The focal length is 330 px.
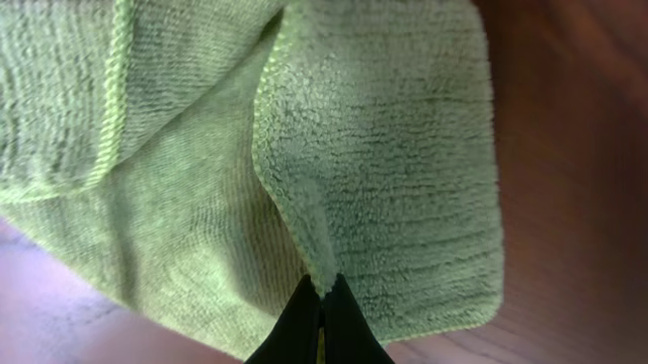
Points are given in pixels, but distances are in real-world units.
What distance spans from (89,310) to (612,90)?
28.1 centimetres

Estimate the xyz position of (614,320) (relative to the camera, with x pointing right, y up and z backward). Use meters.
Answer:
(0.195, -0.093, -0.217)

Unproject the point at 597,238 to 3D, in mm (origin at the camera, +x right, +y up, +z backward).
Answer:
(169, -35, -198)

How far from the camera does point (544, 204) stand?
7.20 inches

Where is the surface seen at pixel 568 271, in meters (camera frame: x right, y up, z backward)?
(0.151, -0.055, -0.198)

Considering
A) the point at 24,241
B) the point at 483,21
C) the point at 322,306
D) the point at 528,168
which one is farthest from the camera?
the point at 528,168

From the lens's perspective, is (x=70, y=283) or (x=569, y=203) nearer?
(x=70, y=283)

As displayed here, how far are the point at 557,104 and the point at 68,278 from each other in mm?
246

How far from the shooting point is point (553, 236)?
0.622 ft

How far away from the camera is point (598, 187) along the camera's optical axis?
189 millimetres

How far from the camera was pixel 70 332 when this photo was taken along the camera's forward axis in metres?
0.140

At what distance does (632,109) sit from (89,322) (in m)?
0.296

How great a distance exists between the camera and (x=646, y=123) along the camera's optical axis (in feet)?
0.614

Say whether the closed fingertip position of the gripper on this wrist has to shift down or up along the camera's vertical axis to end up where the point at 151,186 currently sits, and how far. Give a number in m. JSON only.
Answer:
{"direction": "up", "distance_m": 0.032}

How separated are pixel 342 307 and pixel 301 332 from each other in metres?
0.013

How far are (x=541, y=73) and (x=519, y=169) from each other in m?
0.050

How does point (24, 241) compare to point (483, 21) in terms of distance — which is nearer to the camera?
point (24, 241)

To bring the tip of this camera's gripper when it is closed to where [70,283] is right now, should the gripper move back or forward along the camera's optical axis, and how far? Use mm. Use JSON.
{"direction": "forward", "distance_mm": 41}

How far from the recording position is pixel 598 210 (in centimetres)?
19.3

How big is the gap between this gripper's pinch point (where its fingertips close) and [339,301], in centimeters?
2.2

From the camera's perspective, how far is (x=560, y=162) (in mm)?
179

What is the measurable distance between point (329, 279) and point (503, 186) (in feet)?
0.429

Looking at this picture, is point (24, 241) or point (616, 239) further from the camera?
point (616, 239)

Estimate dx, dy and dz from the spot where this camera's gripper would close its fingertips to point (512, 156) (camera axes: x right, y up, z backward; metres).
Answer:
(0.101, 0.048, -0.077)

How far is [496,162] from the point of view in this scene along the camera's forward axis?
17.0 centimetres

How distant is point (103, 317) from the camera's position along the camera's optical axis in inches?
5.59

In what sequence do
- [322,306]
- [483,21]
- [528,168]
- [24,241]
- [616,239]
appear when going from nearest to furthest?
[322,306] < [24,241] < [483,21] < [528,168] < [616,239]
